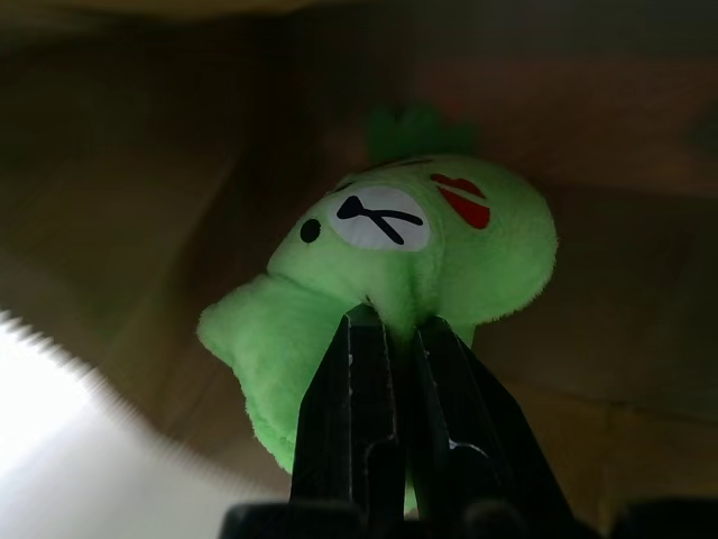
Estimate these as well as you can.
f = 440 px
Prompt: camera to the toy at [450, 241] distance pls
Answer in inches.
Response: 4.2

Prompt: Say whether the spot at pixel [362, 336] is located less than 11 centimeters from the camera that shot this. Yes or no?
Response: Yes.

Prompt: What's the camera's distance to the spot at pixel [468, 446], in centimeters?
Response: 6.1

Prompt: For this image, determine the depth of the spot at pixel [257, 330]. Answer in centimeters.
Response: 10.4

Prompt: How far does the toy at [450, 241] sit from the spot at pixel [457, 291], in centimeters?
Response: 1.2

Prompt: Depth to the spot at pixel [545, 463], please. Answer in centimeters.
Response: 6.3

